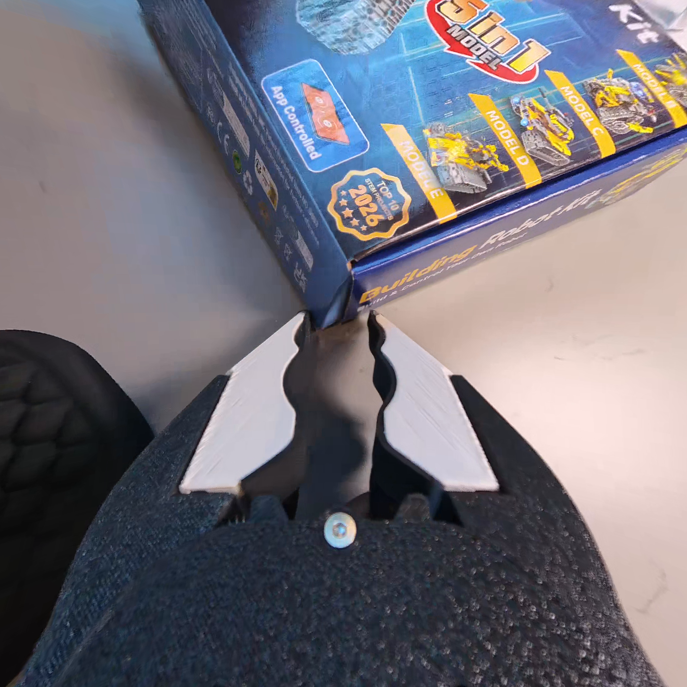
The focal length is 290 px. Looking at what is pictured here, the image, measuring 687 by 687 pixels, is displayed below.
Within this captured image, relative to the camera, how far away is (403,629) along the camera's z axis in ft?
0.134

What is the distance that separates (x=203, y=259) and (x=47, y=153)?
0.398ft

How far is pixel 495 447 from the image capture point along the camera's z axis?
0.233 ft

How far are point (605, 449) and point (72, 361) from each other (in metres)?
0.265

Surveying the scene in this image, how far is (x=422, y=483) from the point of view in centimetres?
6.5

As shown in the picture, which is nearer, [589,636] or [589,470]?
[589,636]

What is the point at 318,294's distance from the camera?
5.19 inches

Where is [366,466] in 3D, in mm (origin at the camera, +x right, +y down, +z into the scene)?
(11, 59, 139)

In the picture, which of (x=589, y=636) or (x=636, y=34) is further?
(x=636, y=34)

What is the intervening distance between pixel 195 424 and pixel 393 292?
0.354 feet

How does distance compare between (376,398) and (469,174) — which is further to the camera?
(376,398)

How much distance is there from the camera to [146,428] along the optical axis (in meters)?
0.133

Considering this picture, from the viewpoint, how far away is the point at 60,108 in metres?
0.185

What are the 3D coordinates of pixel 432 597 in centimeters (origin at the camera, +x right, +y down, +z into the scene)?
(1.4, 3.9, 4.4)

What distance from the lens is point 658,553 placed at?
0.138 meters

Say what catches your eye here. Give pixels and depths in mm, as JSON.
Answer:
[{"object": "pale tabletop", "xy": [557, 409], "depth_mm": 155}, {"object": "box", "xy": [371, 148], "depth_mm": 113}]

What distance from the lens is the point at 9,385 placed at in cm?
11.9

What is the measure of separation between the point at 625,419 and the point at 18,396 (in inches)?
11.39
